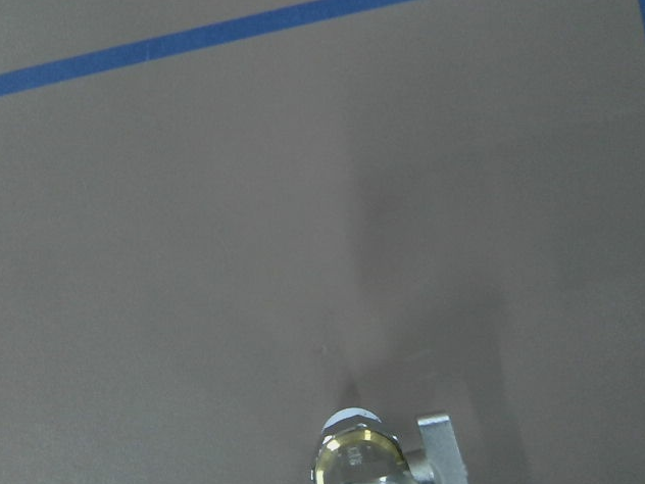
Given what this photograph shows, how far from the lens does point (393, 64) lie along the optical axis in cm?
23.1

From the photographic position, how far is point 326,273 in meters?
0.23

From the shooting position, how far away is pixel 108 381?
0.770 ft

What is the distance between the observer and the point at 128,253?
0.23 m

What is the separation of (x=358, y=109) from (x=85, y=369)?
186 mm

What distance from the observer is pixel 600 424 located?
24.2cm

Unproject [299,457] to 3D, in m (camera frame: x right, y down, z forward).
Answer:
(-0.012, 0.109, 0.239)

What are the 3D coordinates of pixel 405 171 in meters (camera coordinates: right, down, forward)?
(0.041, -0.035, 0.234)

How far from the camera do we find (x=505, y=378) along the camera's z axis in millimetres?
240

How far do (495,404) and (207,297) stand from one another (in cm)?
15.5

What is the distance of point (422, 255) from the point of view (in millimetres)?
236

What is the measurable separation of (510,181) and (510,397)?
0.359ft

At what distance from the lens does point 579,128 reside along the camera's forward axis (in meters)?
0.23

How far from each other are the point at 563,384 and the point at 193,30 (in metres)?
0.25

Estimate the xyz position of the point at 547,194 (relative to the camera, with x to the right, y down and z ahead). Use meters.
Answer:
(0.112, -0.024, 0.236)

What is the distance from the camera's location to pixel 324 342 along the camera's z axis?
23.7 centimetres

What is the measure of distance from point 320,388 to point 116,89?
0.581 ft

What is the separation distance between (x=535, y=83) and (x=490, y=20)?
3.7cm
